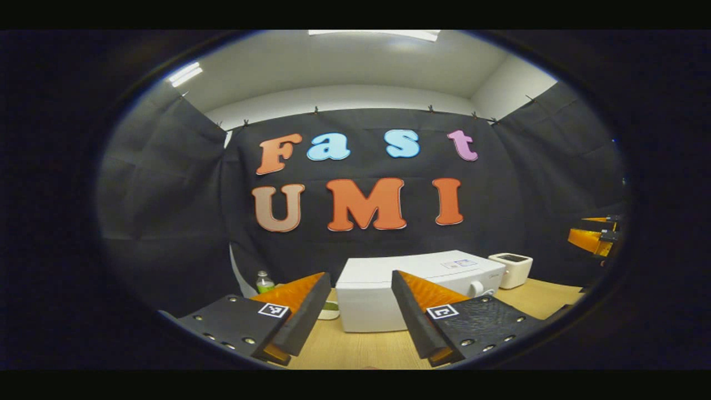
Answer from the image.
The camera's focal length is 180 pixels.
[INFO] foreground pick, the surface at x=351, y=245 vs the closed microwave seen at x=370, y=296: the closed microwave seen at x=370, y=296
[INFO] the surface at x=349, y=163 observed depth: 90.3 cm
[INFO] depth excess of the surface at x=240, y=121 over the surface at x=215, y=141: 45.9 cm
[INFO] distance camera to the surface at x=264, y=168: 93.2 cm
[INFO] camera-to-surface at x=427, y=172 distance: 87.3 cm
[INFO] range to the surface at x=212, y=223: 76.5 cm
